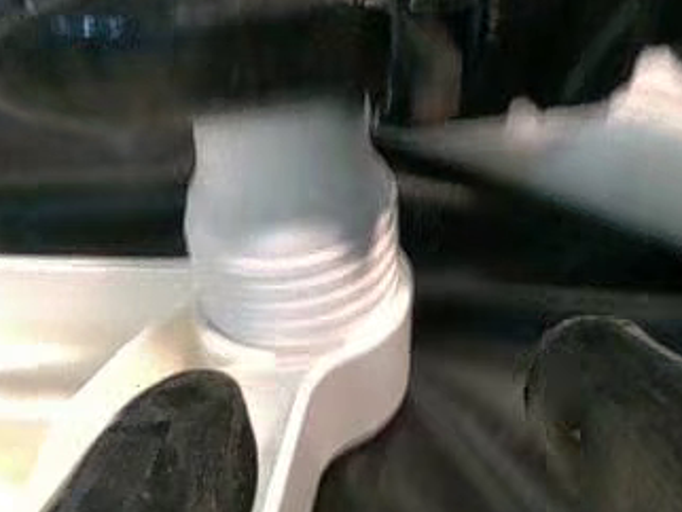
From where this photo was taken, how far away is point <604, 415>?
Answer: 8.5 centimeters or so.
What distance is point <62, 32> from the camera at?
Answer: The camera is 14.3 centimeters from point <62, 32>.
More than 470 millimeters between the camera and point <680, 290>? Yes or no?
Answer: no
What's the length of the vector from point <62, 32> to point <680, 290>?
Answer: Looks like 18.7 centimeters.
